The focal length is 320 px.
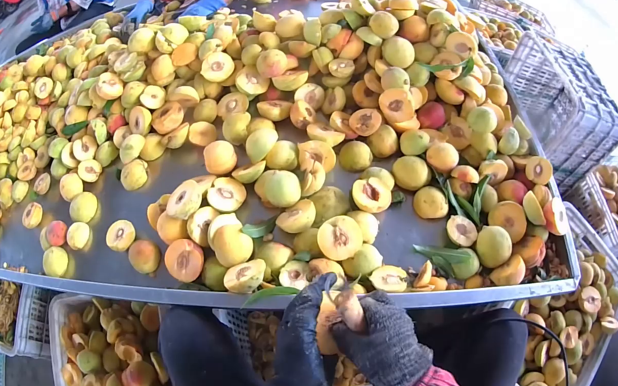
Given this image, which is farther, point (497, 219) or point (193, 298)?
point (497, 219)

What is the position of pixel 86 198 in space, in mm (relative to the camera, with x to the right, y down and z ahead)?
(-450, -3, 523)

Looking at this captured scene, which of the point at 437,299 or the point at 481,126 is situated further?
the point at 481,126

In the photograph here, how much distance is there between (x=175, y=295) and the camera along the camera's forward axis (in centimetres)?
41.3

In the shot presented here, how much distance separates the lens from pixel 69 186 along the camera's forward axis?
528 millimetres

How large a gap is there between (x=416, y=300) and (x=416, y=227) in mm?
155

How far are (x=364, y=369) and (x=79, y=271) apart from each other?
545mm

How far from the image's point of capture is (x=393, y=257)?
1.580 ft

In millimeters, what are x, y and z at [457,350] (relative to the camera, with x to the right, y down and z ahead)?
(244, 253, 425)

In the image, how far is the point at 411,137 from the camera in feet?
1.79

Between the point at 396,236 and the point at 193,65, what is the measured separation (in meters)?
0.55

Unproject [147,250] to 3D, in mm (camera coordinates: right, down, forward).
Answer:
(-269, 89, 468)

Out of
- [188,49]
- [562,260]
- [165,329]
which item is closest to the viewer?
[165,329]

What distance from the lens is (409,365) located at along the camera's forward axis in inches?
10.24

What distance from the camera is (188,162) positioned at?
629 millimetres

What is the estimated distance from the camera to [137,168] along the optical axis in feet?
1.80

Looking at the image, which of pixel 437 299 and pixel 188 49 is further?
pixel 188 49

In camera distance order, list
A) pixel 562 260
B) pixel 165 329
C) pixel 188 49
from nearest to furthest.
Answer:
1. pixel 165 329
2. pixel 562 260
3. pixel 188 49

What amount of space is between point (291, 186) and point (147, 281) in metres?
0.29

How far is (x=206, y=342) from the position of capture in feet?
1.20

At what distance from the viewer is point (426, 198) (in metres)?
0.50

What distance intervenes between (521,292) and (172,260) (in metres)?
0.55

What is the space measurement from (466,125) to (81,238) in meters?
0.79
